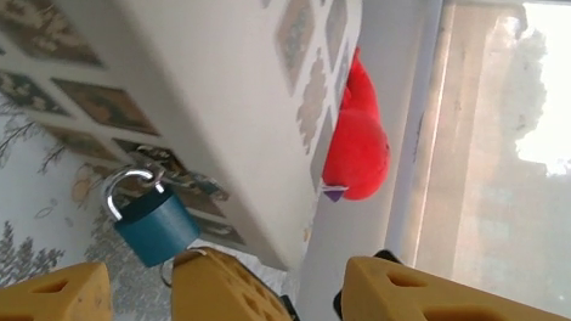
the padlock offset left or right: Left: 2.4 cm
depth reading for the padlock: 16.9 cm
